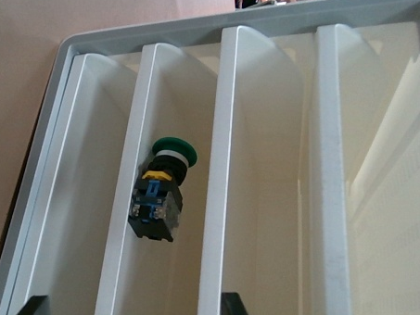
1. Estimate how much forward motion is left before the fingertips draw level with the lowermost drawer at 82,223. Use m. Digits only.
0.14
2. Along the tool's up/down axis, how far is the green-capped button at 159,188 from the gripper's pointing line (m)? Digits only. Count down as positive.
-0.04
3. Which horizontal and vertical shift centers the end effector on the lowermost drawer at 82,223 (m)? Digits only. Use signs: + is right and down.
[-0.05, -0.01]
